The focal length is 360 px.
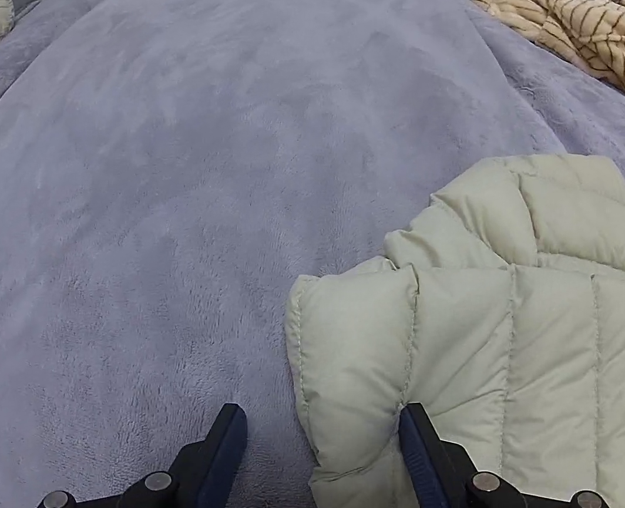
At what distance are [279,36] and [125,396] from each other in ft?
0.938

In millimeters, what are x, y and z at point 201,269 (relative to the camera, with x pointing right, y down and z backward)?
(-47, 6, -149)

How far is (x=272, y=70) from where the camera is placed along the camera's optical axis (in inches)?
9.25

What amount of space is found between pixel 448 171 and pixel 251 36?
211 mm

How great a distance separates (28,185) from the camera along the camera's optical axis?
20.0 cm

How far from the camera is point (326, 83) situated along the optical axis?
0.737ft

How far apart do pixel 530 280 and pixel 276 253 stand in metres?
0.104

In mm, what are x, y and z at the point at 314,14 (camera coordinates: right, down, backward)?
(0, -238, -299)

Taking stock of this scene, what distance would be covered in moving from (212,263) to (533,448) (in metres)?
0.145

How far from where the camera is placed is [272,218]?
163 mm

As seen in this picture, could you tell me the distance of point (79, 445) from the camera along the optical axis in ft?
0.351

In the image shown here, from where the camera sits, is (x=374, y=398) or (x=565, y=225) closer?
(x=374, y=398)

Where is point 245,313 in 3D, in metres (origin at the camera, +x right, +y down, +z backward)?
(-0.026, 0.023, -0.139)

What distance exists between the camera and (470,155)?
190 millimetres

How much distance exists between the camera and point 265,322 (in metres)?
0.137

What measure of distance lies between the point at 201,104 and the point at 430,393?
21.3 cm

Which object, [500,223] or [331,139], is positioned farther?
[331,139]

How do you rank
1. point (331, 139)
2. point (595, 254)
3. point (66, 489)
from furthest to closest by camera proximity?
1. point (331, 139)
2. point (595, 254)
3. point (66, 489)

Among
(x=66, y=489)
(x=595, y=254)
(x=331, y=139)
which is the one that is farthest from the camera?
(x=331, y=139)

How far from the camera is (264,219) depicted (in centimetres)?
16.3

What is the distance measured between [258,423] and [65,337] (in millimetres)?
98

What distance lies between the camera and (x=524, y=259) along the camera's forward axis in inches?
5.00

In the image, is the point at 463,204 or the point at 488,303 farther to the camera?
the point at 463,204
